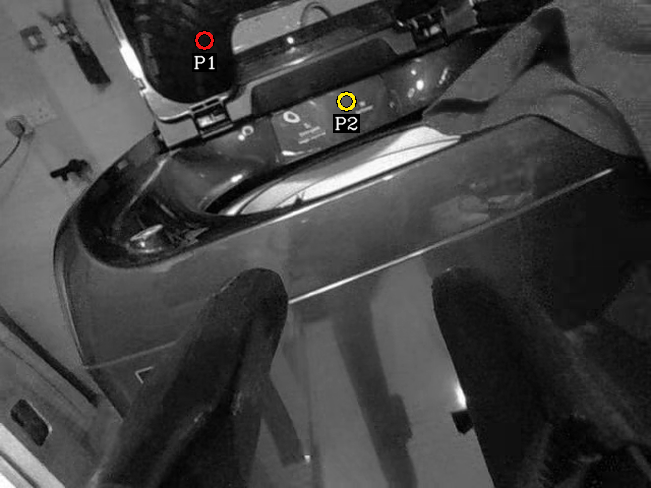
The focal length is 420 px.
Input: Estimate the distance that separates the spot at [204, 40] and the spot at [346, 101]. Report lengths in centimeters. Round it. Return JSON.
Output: {"result_cm": 22}
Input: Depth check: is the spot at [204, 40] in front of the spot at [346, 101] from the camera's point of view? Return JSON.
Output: {"result": true}
